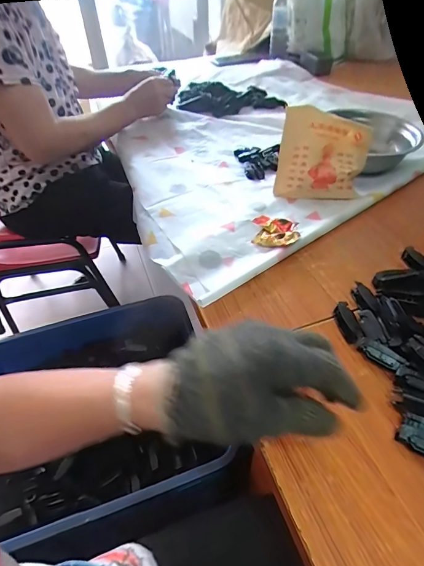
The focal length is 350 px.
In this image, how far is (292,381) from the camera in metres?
0.241

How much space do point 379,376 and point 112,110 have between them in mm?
730

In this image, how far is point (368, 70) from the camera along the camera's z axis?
1.102 m

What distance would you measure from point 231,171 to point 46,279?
2.914 feet

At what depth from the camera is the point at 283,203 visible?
1.946 ft

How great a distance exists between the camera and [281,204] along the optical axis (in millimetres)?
591

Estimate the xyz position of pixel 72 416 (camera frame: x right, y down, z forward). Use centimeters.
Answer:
(-12.0, 11.5, 30.4)

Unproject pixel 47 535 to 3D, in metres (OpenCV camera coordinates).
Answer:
(-0.243, 0.372, 0.520)

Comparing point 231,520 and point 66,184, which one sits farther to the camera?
point 66,184

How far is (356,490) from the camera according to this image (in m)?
0.293

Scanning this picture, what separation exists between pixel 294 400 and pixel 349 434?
0.119 m

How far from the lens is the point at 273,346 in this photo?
0.245m

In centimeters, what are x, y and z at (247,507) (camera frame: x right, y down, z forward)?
(4.4, 27.3, 42.9)

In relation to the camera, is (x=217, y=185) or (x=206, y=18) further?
(x=206, y=18)

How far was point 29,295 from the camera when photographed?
0.975 meters

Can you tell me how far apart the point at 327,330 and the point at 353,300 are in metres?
0.060

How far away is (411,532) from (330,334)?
0.186 meters

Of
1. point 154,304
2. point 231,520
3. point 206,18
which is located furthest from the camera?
point 206,18

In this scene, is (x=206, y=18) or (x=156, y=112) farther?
(x=206, y=18)

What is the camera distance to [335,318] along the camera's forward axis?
0.417 meters

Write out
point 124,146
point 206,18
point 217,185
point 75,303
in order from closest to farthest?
point 217,185, point 124,146, point 75,303, point 206,18

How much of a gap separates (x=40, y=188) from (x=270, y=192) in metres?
0.515

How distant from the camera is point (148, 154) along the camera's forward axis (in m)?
0.723
